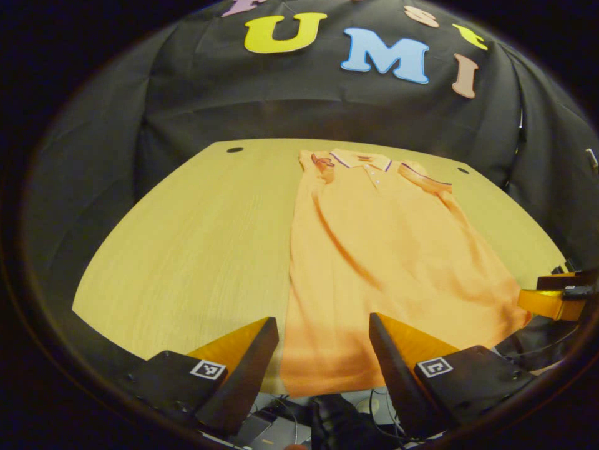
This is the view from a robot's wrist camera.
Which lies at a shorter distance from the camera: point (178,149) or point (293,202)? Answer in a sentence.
Point (293,202) is closest.
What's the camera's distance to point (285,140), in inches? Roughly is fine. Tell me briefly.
29 in, roughly.
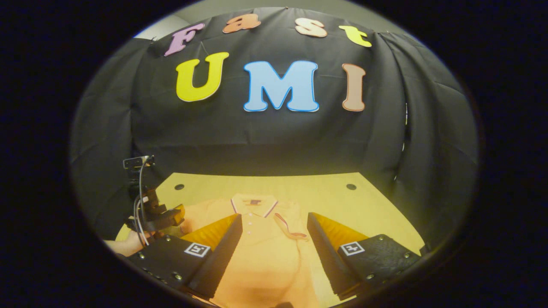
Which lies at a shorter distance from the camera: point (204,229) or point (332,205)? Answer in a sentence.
Point (204,229) is closest.
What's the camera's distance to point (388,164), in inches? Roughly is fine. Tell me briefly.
25 in, roughly.
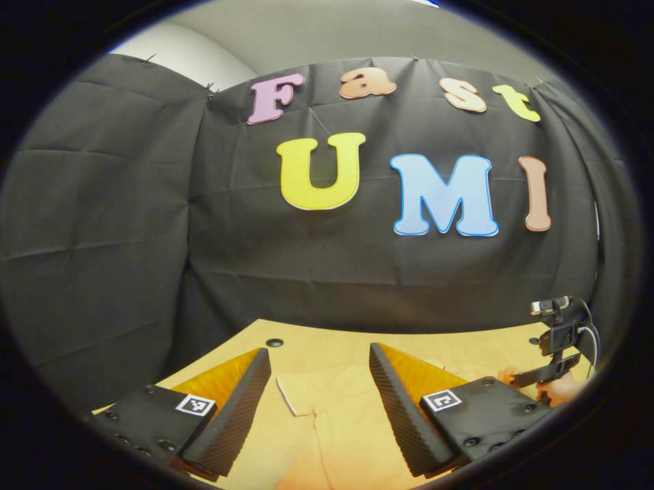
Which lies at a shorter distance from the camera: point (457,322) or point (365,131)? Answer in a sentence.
Point (457,322) is closest.
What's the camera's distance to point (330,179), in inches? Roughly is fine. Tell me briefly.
32 in, roughly.
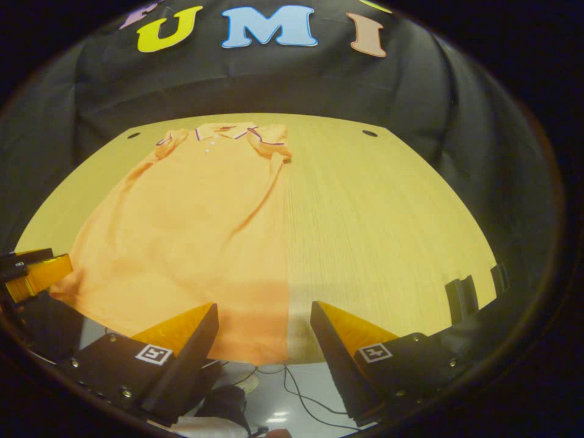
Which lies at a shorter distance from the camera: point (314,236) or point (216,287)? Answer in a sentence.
Point (216,287) is closest.
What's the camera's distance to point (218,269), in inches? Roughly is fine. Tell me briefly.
8 in, roughly.
